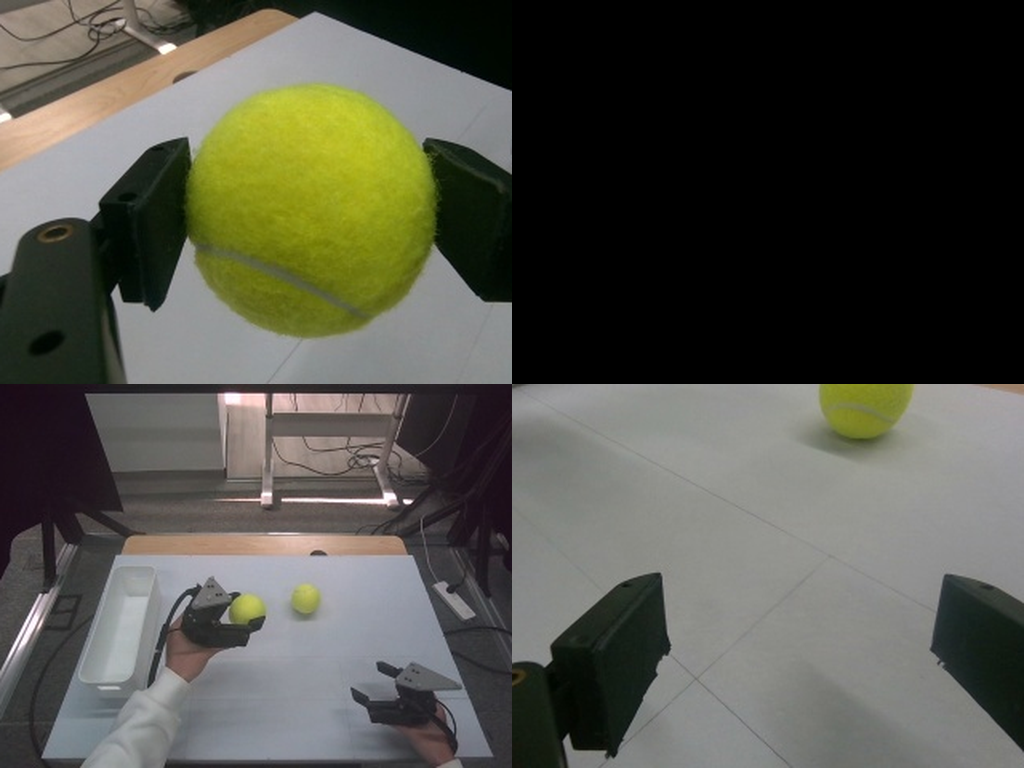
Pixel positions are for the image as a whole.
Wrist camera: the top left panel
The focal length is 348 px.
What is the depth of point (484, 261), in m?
0.083
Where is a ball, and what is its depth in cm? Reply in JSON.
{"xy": [311, 210], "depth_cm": 8.0}
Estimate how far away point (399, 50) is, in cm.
49.4
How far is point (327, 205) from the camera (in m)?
0.080
